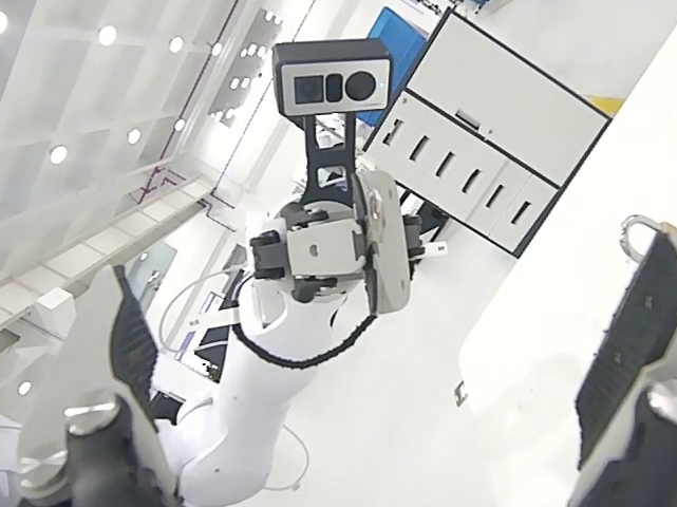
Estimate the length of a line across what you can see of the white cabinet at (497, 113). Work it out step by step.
Physical size: about 84.0 cm
Endpoints: (439, 207), (530, 62)
Size in the image = sqrt((530 - 439)^2 + (207 - 62)^2) = 171 px
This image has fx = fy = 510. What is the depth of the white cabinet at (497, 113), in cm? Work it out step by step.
Depth = focal length * physical size / size in the image = 510 * 84.0 / 171 = 250.5 cm
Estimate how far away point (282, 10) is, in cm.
616.8
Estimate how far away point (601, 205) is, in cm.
54.8
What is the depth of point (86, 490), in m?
0.072
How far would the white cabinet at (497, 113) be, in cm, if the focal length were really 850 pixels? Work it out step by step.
Depth = focal length * physical size / size in the image = 850 * 84.0 / 171 = 417.5 cm
